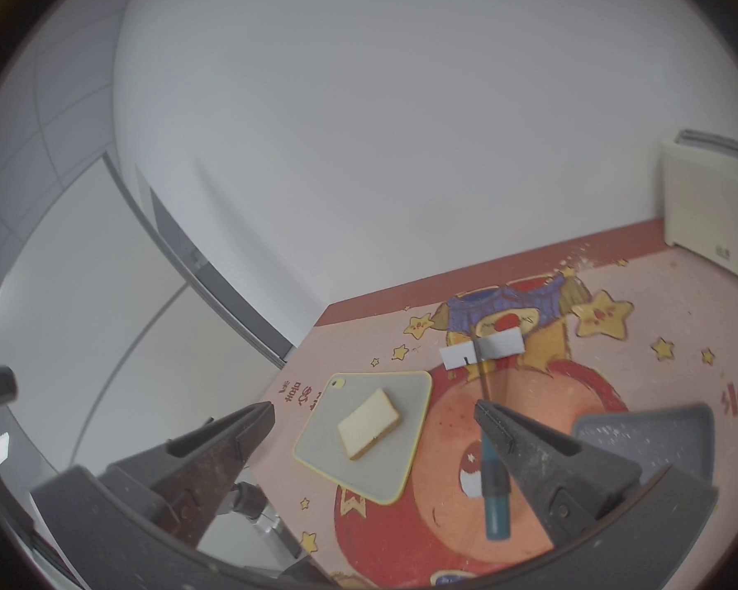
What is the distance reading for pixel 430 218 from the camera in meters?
0.435

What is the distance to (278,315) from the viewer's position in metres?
1.257

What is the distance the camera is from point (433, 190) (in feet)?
1.282

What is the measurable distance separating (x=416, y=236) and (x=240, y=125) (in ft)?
1.911

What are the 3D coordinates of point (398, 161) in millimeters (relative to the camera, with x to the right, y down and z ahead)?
(57, -263, 380)

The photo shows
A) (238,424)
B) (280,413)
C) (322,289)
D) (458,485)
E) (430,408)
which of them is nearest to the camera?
(238,424)

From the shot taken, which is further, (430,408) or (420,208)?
(420,208)

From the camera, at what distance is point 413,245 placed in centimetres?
50.2

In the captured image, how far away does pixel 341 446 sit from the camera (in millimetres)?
301

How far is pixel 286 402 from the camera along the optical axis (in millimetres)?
505

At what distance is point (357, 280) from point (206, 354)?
1.753 feet

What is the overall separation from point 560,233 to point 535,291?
0.149m

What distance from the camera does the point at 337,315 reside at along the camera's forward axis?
0.720m

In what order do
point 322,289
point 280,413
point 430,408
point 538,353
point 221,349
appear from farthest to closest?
point 322,289 → point 221,349 → point 280,413 → point 430,408 → point 538,353

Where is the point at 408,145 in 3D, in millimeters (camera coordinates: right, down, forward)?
(73, -281, 349)

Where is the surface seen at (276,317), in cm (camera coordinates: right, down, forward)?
(-58.5, 14.4, 129.2)

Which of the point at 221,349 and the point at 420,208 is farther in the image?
the point at 221,349

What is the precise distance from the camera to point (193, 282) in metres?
0.548

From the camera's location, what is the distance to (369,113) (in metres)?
0.333

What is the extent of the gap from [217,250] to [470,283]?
49.67 inches

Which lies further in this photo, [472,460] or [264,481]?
[264,481]

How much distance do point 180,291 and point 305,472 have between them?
1.967ft

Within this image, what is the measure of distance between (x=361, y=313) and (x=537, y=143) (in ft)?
1.851
